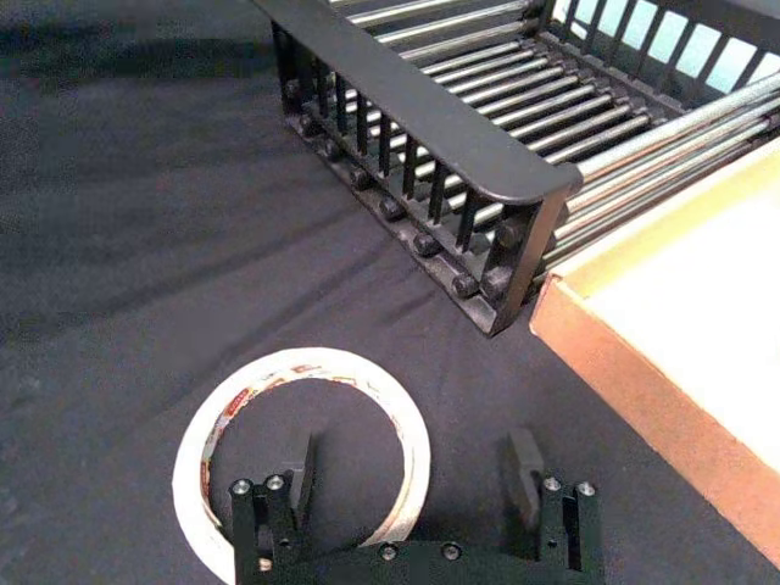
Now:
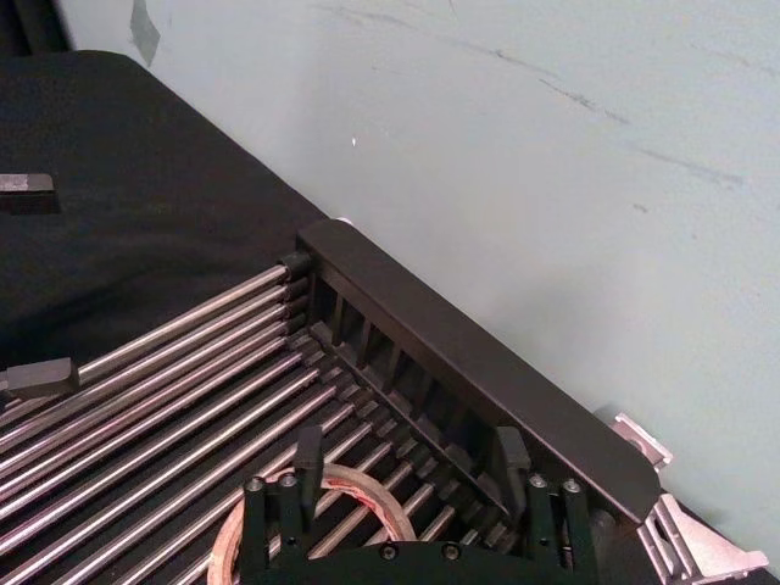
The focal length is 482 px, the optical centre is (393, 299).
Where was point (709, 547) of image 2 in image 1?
out of view
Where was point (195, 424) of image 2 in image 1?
[462, 74]
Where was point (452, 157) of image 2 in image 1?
out of view
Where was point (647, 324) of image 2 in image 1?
out of view
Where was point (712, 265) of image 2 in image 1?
out of view
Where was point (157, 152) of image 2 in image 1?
out of view
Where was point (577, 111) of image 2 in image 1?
out of view
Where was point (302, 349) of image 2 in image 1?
[534, 48]
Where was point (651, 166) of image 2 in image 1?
out of view
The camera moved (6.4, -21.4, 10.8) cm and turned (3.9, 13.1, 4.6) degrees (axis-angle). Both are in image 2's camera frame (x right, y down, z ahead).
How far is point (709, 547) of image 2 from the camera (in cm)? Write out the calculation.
In image 1: out of view, so can't triangulate
Depth by eye ≈ 24.0 cm
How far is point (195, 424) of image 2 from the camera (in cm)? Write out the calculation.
In image 1: (462, 74)
Lens distortion: small
With the camera's turn undone = (462, 74) rotated by (-3.9, -13.1, -4.6) degrees = (334, 113)
Shift in y = 113 - 424 = -311 px
Pixels from centre = 113 - 299 = -186 px
Depth = (focal length · move down - pixels from centre · move ahead) / shift = (482 · (-21.4) - (-186) · 10.8) / (-311) = (-10314.8 - (-2008.8)) / (-311) = -8306 / (-311) = 26.7 cm
